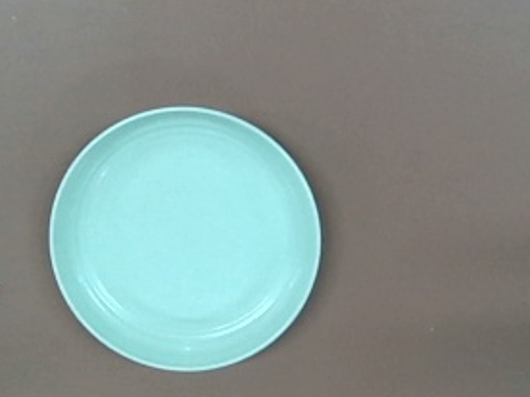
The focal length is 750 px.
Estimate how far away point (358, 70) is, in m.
0.55
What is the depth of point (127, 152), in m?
0.55
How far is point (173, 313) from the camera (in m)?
0.57
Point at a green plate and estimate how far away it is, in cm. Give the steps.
Location: (187, 240)
Edge pixels: (48, 239), (321, 239)
Span in the image = 321 - 48 = 273 px
True span: about 20.0 cm
Distance = focal length * true span / span in the image = 750 * 20.0 / 273 = 54.9 cm
